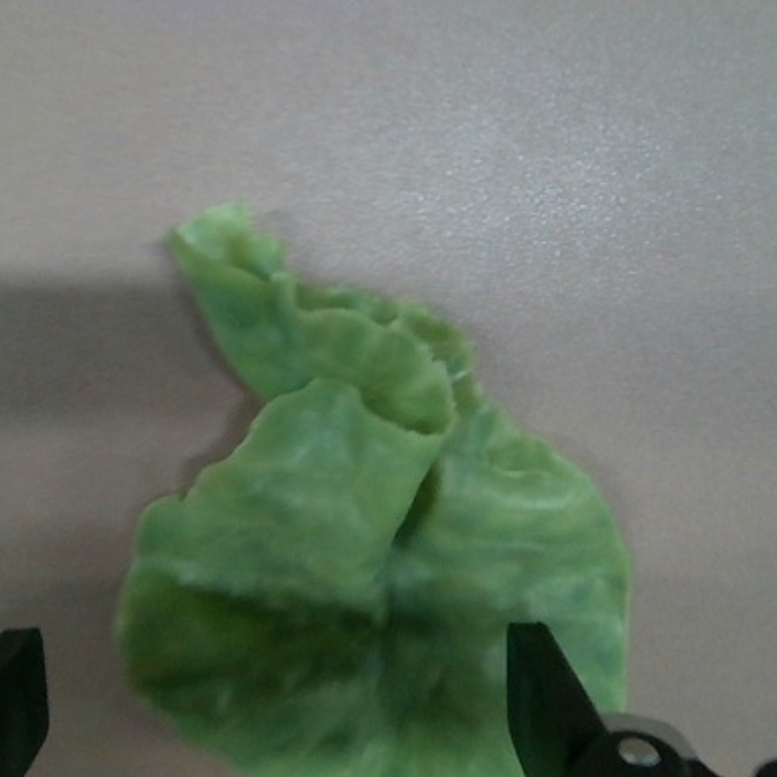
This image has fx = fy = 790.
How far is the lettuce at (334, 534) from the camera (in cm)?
15.6
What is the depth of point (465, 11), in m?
0.157
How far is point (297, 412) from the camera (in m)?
0.149
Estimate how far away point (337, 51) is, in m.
0.157
